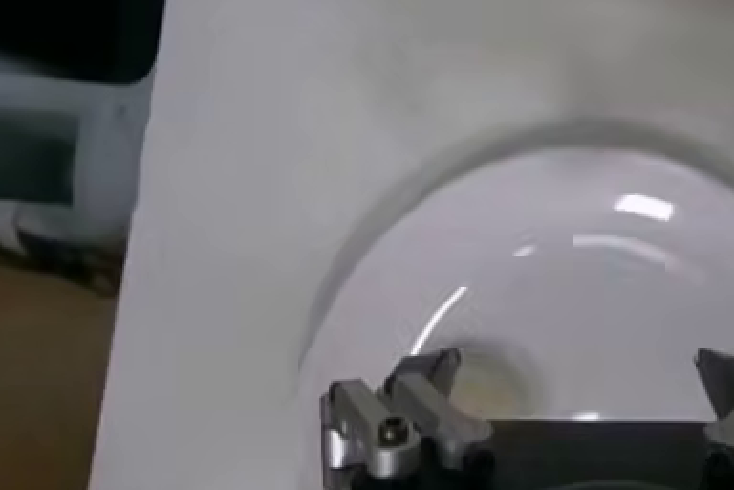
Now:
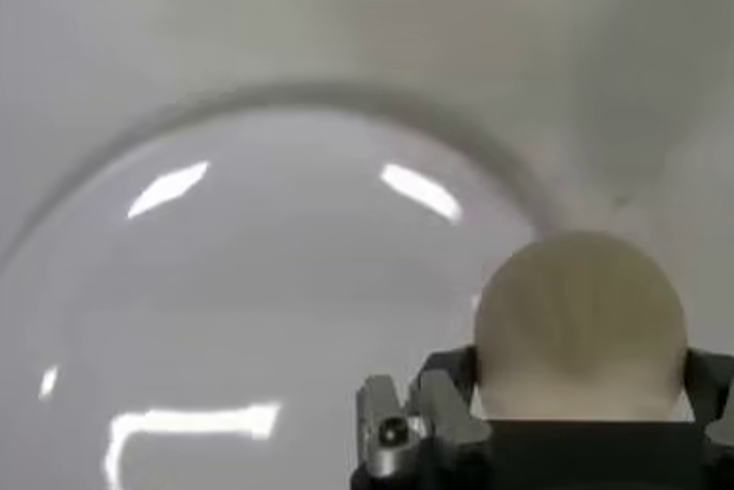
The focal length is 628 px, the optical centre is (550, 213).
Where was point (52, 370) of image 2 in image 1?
hidden
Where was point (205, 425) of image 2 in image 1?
hidden
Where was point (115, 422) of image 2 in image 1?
hidden
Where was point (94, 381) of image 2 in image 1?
hidden
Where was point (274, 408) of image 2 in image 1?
hidden
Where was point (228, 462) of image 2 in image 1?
out of view
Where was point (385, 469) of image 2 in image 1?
on the gripper
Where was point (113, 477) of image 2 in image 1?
out of view
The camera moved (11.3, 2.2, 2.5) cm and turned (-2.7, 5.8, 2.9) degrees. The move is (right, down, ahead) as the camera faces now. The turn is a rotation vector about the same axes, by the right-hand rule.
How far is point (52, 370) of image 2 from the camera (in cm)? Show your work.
Same point in image 1: hidden, so can't triangulate
Depth by eye: about 30.6 cm
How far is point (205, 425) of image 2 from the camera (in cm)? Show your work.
Same point in image 1: hidden, so can't triangulate
Depth by eye: about 32.6 cm
